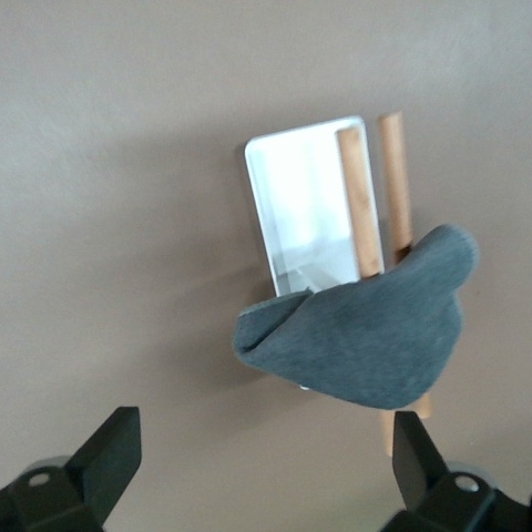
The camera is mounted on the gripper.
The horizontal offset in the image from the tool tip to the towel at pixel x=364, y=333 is 2.1 in right.
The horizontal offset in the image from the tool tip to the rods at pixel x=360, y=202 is 1.9 in right.
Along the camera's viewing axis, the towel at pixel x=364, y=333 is 10.6 in out.
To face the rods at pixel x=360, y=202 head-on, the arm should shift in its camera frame up.
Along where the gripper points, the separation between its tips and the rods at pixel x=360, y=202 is 3.8 in.
